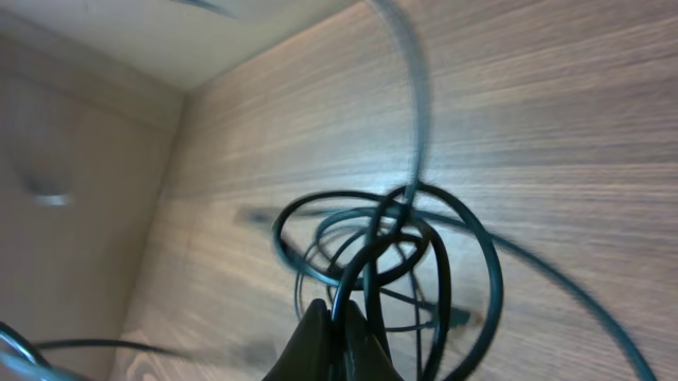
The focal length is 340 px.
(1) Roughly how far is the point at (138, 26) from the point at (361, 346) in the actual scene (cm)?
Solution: 74.3 centimetres
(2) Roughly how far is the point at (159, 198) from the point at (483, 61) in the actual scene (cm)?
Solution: 77.4 centimetres
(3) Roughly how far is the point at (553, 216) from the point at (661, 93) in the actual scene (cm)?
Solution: 9.1 centimetres
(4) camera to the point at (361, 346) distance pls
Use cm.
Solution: 6.6 centimetres
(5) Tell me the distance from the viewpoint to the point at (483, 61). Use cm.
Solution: 28.8 centimetres
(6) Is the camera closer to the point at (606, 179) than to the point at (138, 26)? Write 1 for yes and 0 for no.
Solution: 1
